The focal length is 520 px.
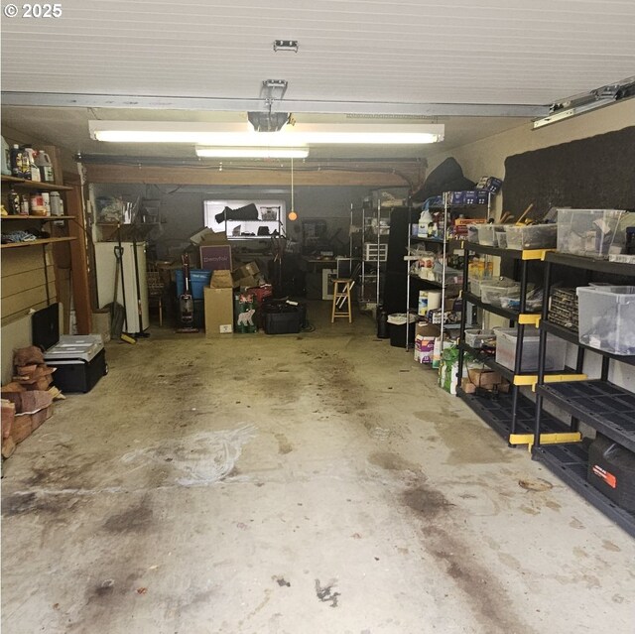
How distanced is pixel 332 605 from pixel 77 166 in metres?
6.52

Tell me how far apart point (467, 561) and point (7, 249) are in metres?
4.23

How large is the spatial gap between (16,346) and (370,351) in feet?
12.1

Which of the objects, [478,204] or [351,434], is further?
[478,204]

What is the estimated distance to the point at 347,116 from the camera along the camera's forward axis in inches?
177

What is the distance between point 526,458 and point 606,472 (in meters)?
0.66

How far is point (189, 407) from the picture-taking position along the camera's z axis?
449 centimetres

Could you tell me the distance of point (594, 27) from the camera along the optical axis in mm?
2172

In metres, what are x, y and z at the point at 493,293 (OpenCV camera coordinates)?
(1.38, -0.19, 4.09)

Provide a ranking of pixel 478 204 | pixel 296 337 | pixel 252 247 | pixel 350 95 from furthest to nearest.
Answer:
pixel 252 247 > pixel 296 337 > pixel 478 204 > pixel 350 95

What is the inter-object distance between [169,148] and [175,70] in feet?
11.8

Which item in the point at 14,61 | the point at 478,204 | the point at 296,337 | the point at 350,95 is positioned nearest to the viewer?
the point at 14,61

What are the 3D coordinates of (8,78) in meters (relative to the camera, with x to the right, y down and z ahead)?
(-1.72, -1.33, 2.92)

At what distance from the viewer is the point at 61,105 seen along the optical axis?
335 cm

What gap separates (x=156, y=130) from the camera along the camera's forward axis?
12.8ft

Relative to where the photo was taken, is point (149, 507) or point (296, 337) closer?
point (149, 507)

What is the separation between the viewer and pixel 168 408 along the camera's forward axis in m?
4.46

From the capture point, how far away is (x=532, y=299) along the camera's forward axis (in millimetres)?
3691

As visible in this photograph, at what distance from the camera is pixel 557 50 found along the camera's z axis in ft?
8.11

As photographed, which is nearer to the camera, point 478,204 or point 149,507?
point 149,507

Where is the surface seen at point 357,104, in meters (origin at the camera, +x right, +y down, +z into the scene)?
(0.27, -1.44, 3.55)

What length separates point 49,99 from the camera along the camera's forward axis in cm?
330

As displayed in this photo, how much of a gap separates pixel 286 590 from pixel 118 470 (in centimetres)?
160
